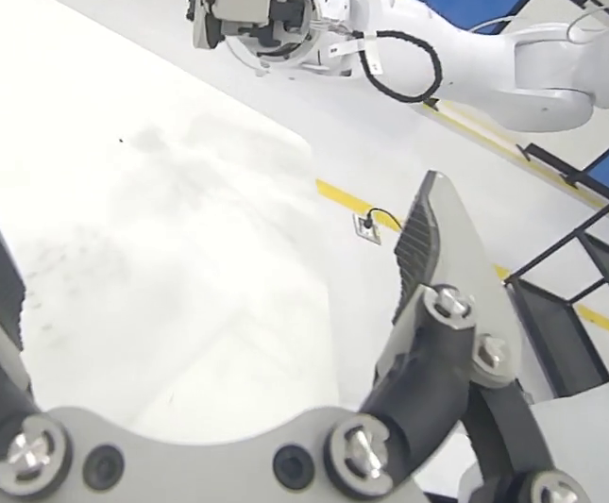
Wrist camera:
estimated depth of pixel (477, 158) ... 351 centimetres.
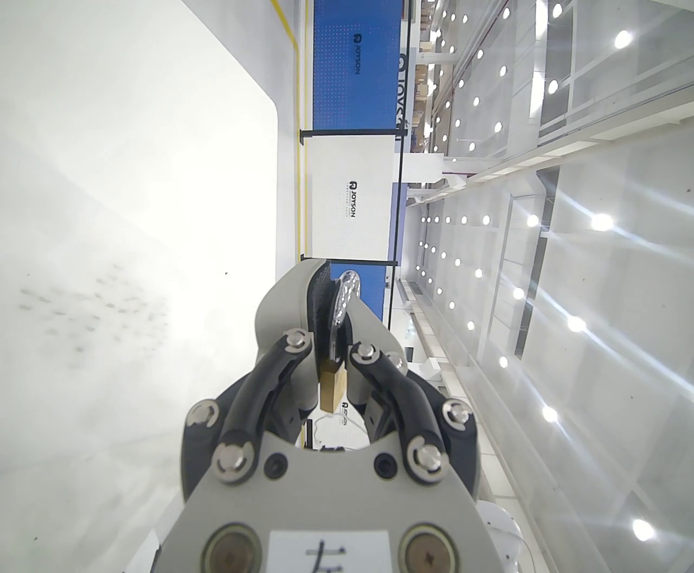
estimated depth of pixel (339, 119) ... 281 centimetres.
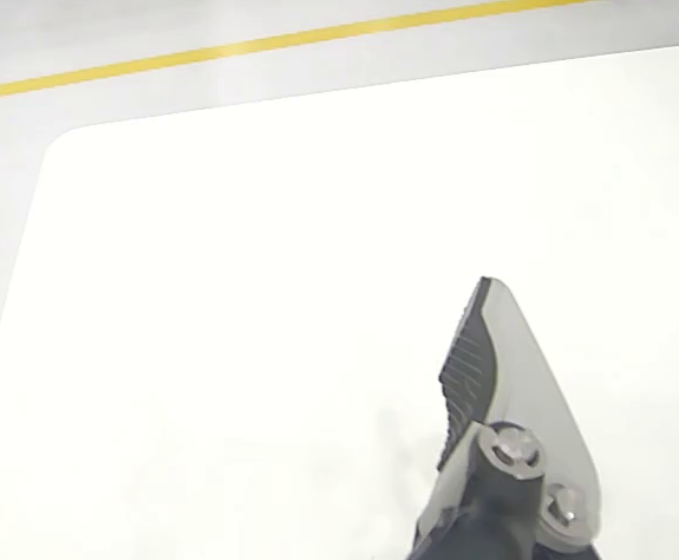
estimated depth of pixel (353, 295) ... 33 centimetres.
